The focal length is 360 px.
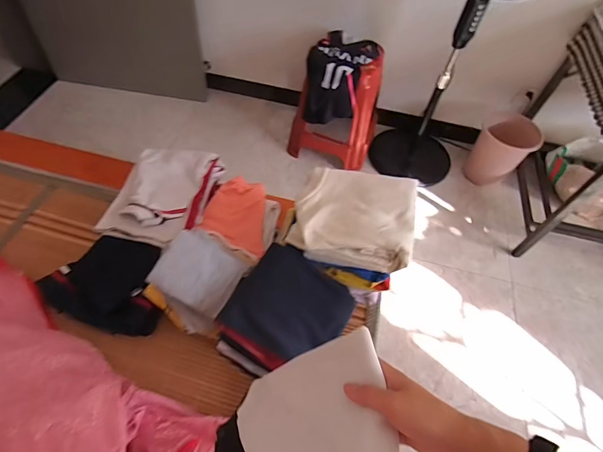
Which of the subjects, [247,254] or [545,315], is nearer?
[247,254]

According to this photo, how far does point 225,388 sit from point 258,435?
1.102 feet

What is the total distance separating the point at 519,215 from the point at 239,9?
161.1cm

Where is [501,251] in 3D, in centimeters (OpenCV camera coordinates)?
(85.7, 11.3, 160.5)

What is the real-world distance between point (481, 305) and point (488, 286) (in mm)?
110

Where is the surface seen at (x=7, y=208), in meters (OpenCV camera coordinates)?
(-0.735, -0.042, 0.876)

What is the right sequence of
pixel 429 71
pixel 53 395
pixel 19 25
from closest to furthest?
pixel 53 395
pixel 429 71
pixel 19 25

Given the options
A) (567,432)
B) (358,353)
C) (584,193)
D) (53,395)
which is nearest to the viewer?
(358,353)

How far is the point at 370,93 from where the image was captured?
156.9cm

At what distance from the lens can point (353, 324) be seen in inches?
31.25

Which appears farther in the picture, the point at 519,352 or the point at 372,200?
the point at 519,352

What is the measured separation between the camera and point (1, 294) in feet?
2.36

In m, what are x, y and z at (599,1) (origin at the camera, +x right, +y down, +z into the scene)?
(1.203, -0.904, 1.567)

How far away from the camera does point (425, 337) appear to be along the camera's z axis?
4.408 feet

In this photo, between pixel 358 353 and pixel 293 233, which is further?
pixel 293 233

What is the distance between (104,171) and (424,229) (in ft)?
4.20

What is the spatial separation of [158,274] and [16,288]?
0.38m

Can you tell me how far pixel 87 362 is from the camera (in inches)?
24.58

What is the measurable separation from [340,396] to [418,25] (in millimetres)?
1518

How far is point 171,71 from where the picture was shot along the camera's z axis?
192.3 cm

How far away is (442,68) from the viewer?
1.53 metres

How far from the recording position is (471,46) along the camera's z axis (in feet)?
6.54

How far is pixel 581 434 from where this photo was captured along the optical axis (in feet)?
3.82
